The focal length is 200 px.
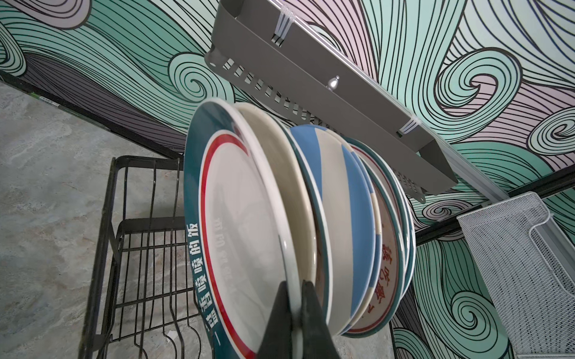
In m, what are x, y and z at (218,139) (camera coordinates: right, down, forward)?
(-0.054, -0.026, 0.148)

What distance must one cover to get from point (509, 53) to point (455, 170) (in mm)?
216

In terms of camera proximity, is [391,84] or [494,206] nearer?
[391,84]

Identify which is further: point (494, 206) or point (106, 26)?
point (494, 206)

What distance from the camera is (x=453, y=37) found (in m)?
0.308

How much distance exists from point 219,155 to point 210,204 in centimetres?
5.4

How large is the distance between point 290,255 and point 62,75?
62.5cm

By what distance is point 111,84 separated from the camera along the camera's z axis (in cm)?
42.1

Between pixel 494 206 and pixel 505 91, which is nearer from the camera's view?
pixel 505 91

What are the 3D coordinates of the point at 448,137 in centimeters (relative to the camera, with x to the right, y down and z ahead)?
(33.0, -7.9, 42.8)

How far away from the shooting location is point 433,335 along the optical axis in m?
0.552

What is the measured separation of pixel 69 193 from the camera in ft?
1.184

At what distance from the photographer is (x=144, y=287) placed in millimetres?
350

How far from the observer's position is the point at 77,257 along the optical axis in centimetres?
32.5

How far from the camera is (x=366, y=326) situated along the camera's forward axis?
0.563ft

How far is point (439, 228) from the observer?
0.627m

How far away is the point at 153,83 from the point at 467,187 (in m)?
0.767

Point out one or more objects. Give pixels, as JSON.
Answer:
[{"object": "plain whitish plate", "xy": [280, 161]}, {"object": "blue-and-cream striped plate", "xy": [342, 192]}]
